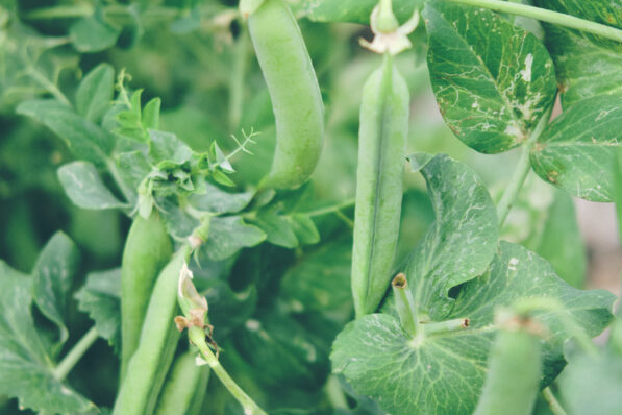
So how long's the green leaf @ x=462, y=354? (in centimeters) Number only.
6.8
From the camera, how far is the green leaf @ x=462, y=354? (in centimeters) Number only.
23.5
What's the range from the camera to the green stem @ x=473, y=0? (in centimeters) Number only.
23.0
